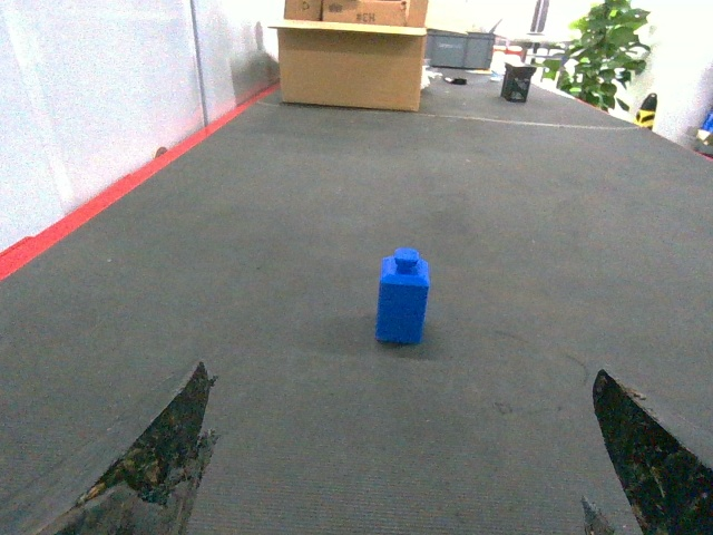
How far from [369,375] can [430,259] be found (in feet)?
0.787

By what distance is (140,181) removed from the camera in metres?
0.813

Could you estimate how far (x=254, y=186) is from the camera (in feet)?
2.686

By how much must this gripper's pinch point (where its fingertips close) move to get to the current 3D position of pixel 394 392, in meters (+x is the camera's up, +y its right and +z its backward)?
(-0.078, 0.022, -0.295)

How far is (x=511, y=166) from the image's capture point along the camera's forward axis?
1.013 metres

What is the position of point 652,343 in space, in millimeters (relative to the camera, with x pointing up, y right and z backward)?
(-69, 309, -469)

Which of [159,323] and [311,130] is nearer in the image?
[159,323]

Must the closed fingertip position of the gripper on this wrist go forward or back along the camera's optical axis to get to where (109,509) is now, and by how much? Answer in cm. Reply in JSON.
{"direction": "back", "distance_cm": 3.3}

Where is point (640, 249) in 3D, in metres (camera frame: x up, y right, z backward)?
(0.045, 0.422, -0.669)

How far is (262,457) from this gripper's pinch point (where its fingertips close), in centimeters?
27.3

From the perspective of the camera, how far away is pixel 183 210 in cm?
71.2

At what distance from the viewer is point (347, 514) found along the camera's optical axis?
0.992 feet

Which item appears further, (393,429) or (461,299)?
(461,299)

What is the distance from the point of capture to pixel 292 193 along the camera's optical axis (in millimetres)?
799

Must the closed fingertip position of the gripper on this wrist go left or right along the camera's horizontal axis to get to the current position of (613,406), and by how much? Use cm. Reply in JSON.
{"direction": "right", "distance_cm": 4.4}

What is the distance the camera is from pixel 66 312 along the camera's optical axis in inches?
18.60

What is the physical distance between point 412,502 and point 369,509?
0.031 metres

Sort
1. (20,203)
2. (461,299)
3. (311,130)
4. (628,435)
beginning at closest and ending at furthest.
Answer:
(628,435) < (461,299) < (20,203) < (311,130)

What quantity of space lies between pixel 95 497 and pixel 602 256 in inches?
27.33

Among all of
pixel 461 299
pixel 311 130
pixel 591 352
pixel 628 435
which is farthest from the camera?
pixel 311 130

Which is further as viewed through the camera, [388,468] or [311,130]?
[311,130]

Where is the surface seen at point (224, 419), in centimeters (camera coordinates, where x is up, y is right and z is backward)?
(-11.4, -11.0, -36.3)

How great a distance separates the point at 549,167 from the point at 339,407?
865 millimetres

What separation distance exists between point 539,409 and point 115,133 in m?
0.825

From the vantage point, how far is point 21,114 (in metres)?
0.604

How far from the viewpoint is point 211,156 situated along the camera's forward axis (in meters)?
0.961
